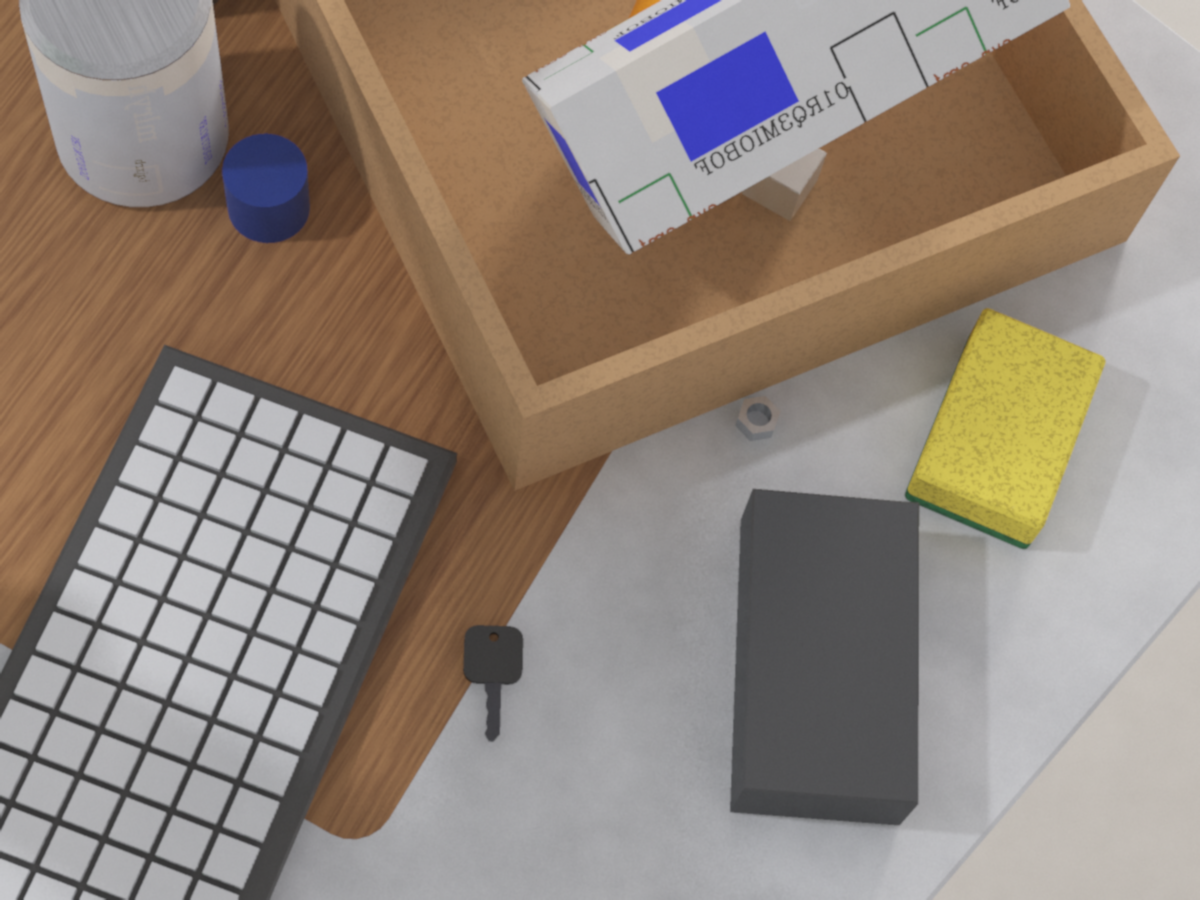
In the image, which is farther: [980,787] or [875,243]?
[875,243]

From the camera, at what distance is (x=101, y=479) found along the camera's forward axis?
0.903 m

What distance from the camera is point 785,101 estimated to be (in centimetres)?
86.7

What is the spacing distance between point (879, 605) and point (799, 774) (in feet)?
0.252

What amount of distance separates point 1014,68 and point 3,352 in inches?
18.19

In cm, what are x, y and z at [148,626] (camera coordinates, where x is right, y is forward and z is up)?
(-17.7, 88.1, -6.9)

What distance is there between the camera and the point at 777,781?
0.855 meters

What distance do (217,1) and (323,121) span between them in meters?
0.078

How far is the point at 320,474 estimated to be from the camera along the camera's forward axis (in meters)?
0.911

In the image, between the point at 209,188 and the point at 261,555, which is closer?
the point at 261,555

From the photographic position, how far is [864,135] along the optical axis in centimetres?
100.9

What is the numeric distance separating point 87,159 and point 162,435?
0.122 metres

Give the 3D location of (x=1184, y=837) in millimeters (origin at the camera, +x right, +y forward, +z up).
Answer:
(481, 1849, -319)

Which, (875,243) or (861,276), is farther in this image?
(875,243)

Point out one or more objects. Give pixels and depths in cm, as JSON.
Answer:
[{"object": "can", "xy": [131, 94], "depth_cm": 88.1}, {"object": "nut", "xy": [763, 408], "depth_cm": 95.1}]

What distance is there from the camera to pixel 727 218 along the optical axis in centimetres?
98.6

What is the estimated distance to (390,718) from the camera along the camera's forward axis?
88.9 centimetres

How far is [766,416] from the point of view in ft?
3.130
